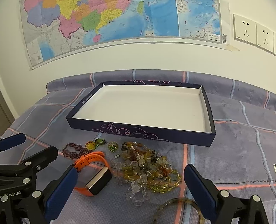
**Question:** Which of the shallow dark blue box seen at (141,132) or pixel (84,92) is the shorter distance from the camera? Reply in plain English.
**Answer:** Between the shallow dark blue box seen at (141,132) and pixel (84,92), the one that comes first in depth is the shallow dark blue box seen at (141,132).

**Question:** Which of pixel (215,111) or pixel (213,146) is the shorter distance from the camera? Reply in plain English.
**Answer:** Between pixel (215,111) and pixel (213,146), the one that comes first in depth is pixel (213,146).

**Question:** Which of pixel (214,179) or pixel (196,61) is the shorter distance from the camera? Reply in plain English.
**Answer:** Between pixel (214,179) and pixel (196,61), the one that comes first in depth is pixel (214,179).

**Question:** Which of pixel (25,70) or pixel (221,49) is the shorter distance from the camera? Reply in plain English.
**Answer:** Between pixel (25,70) and pixel (221,49), the one that comes first in depth is pixel (221,49).

